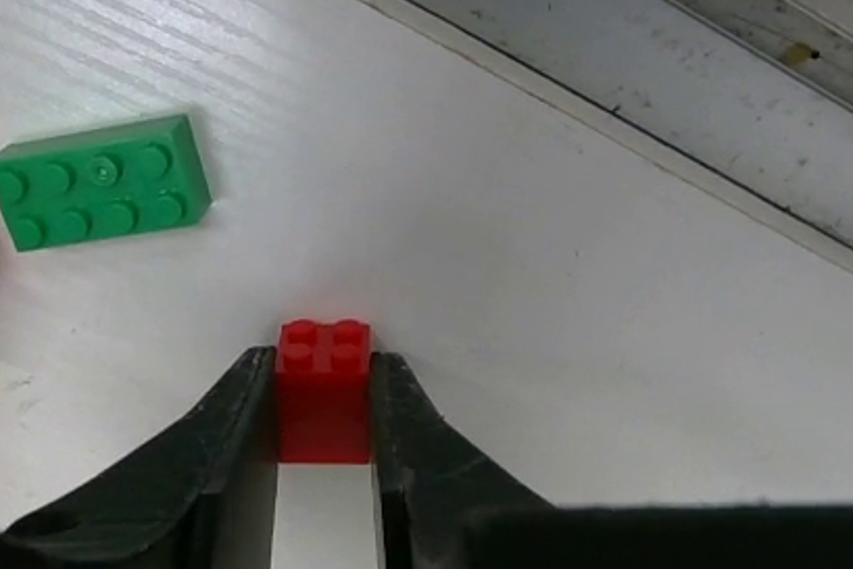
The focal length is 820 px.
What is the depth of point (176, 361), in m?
0.15
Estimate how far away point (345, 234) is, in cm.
13.9
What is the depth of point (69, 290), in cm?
14.8
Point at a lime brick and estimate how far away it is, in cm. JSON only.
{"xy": [124, 180], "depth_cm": 12.8}
